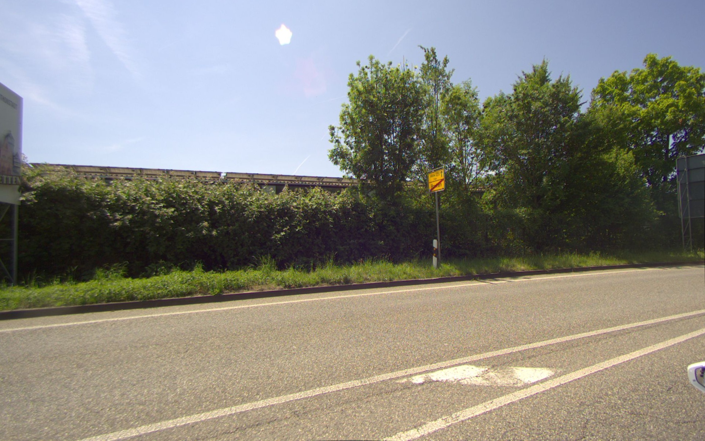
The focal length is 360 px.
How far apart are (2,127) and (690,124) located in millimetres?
31863

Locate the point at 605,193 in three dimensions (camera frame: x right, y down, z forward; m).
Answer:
(13.90, -1.59, 20.06)

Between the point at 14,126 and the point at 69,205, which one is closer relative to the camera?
the point at 14,126

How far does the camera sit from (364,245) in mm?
12577

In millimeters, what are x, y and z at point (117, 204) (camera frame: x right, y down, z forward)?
(-6081, -465, 9236)

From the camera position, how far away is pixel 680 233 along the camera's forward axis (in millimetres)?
22772

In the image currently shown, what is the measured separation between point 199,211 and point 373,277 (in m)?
4.87

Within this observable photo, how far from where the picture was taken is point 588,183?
59.7ft

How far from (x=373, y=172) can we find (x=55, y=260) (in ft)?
31.3

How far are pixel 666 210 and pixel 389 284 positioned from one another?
2423 centimetres

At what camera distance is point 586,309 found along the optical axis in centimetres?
643

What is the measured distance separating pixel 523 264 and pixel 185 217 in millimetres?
10162

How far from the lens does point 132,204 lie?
30.0 ft

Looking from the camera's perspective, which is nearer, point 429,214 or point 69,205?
point 69,205

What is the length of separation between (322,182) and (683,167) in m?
22.6

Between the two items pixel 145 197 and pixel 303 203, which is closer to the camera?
pixel 145 197

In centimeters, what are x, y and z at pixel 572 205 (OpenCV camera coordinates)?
(1235, -94, 2052)

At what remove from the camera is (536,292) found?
25.9 ft

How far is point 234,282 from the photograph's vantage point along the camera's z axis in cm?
750

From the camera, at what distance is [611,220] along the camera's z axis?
20.2m

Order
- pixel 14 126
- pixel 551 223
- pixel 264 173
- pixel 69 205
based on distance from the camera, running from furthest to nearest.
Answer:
pixel 264 173
pixel 551 223
pixel 69 205
pixel 14 126

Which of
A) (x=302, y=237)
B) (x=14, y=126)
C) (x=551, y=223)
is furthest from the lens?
(x=551, y=223)

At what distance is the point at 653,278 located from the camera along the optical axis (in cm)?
1024
